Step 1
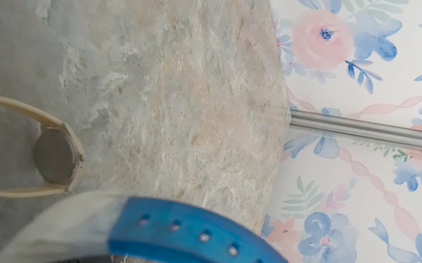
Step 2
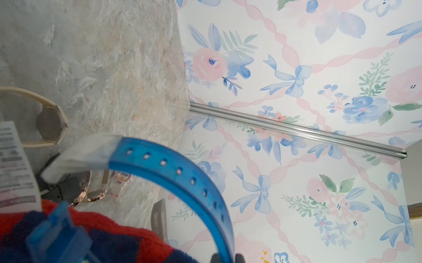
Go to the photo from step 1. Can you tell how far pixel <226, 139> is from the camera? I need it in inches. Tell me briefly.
Depth: 20.8 in.
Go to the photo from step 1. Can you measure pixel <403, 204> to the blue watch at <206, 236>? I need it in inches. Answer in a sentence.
I get 31.0 in.
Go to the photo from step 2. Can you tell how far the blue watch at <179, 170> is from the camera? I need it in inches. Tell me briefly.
3.0 in from the camera.
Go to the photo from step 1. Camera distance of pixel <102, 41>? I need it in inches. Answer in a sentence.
It's 12.3 in away.
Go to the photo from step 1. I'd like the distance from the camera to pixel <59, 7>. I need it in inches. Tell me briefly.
11.0 in or so.
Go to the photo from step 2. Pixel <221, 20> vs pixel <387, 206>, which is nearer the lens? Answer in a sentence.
Pixel <221, 20> sits closer.
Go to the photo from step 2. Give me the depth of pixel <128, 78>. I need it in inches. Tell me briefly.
Somewhere near 15.4 in.
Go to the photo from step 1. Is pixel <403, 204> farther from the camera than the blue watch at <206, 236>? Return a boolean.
true
